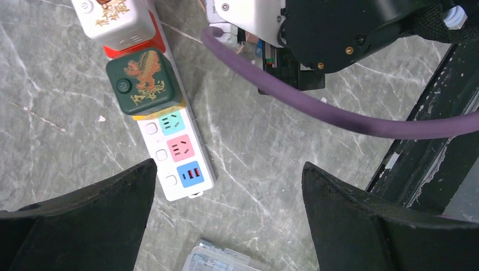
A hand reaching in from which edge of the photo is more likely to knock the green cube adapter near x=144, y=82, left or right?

left

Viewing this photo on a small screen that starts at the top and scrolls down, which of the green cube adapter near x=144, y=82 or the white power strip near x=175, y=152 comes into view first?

the green cube adapter

